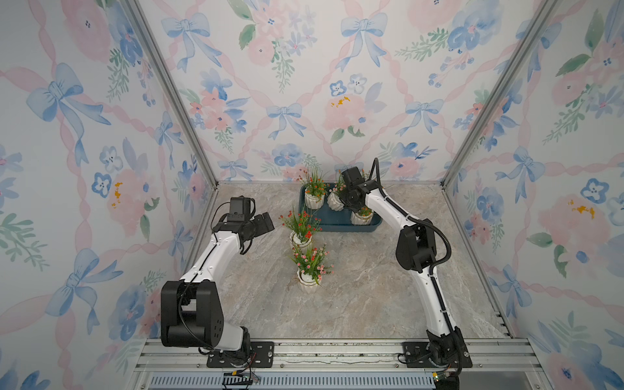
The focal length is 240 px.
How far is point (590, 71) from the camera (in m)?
0.61
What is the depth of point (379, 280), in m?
0.92
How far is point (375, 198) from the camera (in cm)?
74.4
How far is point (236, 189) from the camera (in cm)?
121.3
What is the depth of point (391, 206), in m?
0.71
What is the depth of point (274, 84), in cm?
89.7
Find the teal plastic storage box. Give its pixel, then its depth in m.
(326, 202), 1.096 m
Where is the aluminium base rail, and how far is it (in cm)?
(498, 355), 77.7 cm
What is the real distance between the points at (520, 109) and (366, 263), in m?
0.75
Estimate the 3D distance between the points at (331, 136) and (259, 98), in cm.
33.6
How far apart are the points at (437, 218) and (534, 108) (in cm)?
51.1
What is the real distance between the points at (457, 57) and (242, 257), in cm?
106.4
